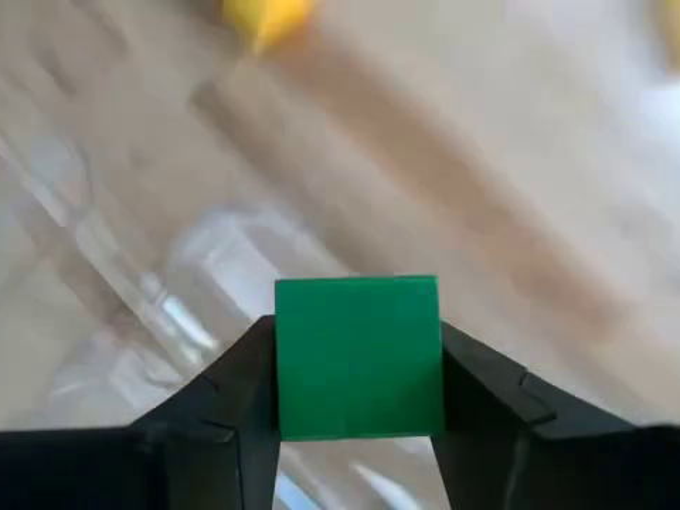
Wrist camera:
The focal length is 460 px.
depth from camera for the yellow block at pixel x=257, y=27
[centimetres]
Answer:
23.9
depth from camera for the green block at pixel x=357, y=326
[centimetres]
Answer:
8.3
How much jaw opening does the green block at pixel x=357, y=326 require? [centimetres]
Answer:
3.0
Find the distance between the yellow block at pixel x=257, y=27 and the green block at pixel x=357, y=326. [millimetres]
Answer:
207
